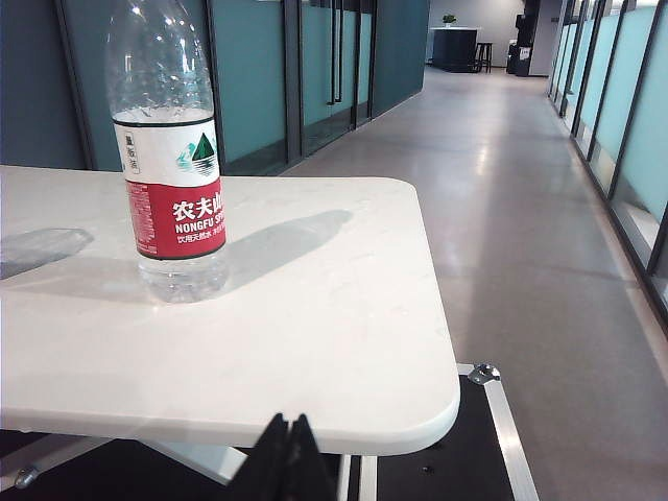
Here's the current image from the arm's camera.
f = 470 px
For this image, determine the depth of the surface at [175, 404].
0.8 feet.
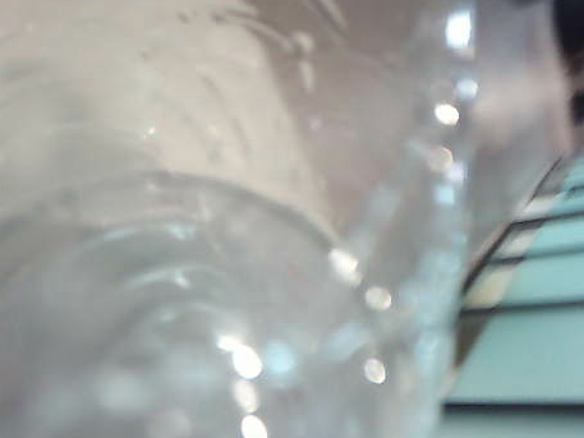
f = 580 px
For this image, determine the depth of the surface at [537, 349].
8.1 feet.
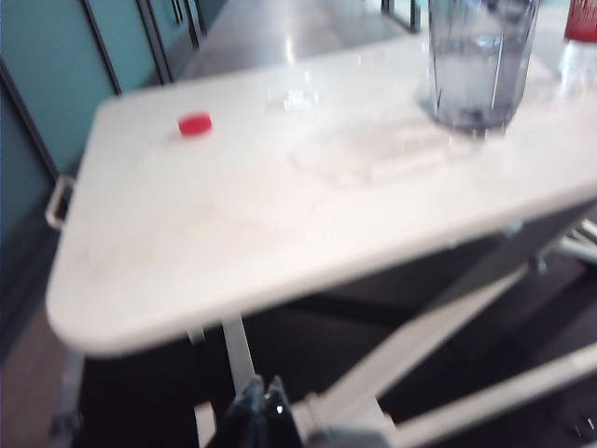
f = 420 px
For this image, determine the depth of the surface at [196, 124].
1.4 feet.
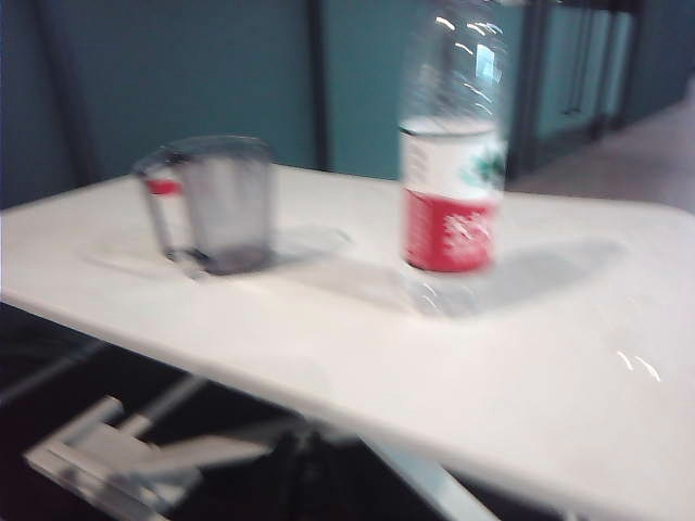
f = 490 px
For this image, determine the depth of the surface at [88, 72].
4.5 feet.
